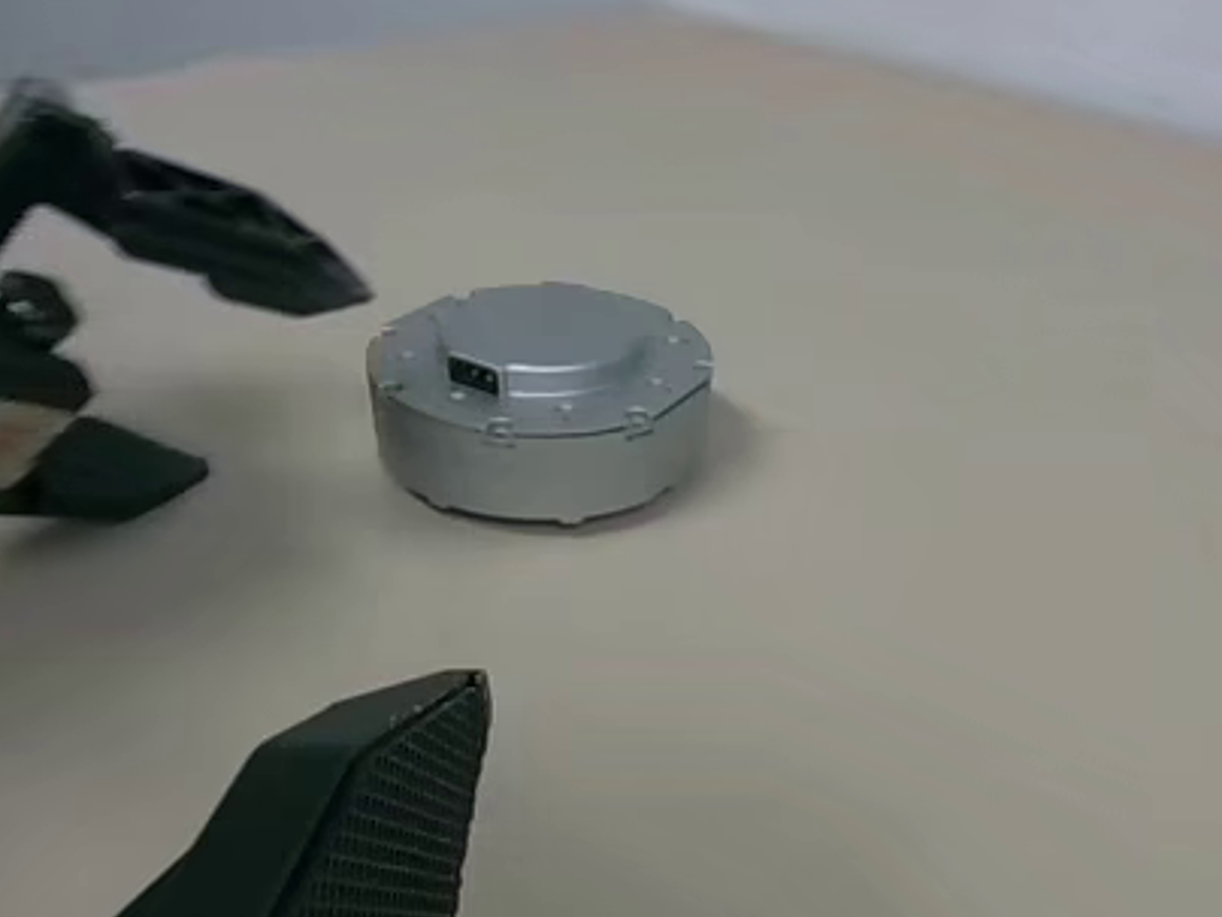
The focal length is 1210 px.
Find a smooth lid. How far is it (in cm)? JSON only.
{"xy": [539, 334], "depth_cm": 31.8}
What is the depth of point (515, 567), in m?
0.292
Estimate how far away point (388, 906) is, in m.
0.078
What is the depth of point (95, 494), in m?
0.281
